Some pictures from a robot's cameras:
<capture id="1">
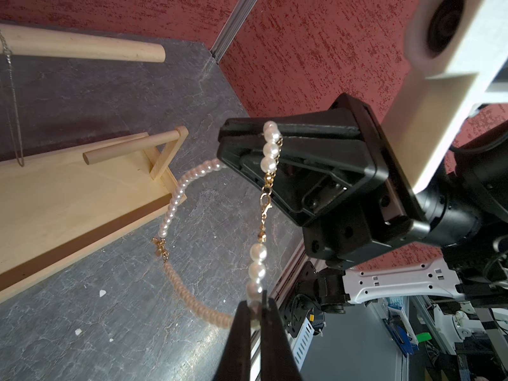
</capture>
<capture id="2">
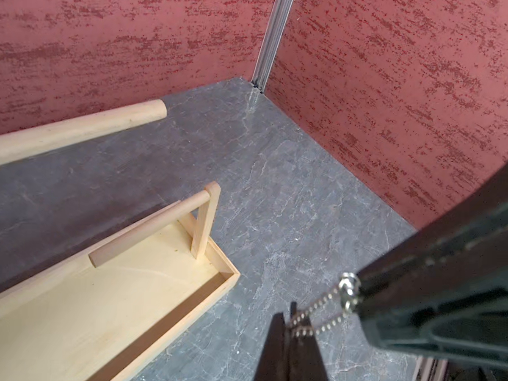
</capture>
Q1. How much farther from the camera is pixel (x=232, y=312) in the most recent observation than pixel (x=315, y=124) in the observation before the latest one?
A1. 31 centimetres

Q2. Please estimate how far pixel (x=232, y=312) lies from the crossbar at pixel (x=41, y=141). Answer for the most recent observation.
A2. around 32 centimetres

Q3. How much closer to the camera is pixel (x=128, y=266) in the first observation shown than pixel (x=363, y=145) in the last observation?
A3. 36 centimetres

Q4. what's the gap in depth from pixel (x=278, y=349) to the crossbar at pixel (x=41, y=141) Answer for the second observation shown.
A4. around 14 centimetres

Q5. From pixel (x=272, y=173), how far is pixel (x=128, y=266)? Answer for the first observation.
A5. around 35 centimetres

